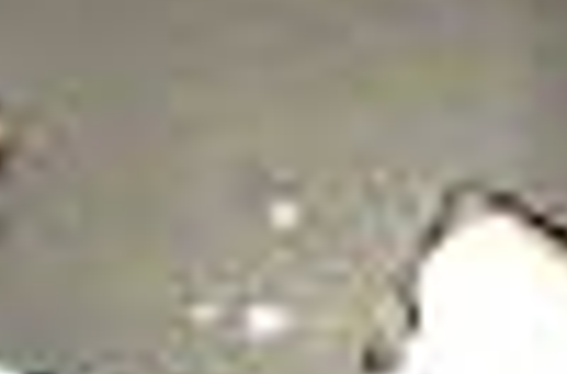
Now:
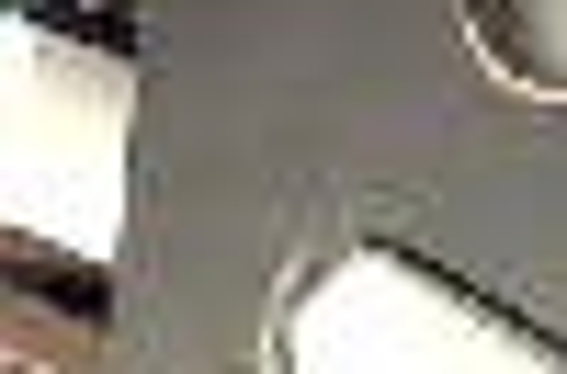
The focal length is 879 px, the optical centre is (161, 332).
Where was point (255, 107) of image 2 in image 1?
out of view
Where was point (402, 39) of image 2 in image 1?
out of view
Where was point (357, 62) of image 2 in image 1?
out of view
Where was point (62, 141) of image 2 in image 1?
out of view
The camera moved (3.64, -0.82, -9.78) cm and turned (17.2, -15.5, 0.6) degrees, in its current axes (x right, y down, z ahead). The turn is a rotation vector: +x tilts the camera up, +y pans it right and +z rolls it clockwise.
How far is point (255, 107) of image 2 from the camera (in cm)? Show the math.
Match in image 1: out of view, so can't triangulate
Estimated depth: about 66.8 cm
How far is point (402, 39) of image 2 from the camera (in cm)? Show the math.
Match in image 1: out of view, so can't triangulate
Estimated depth: about 55.7 cm
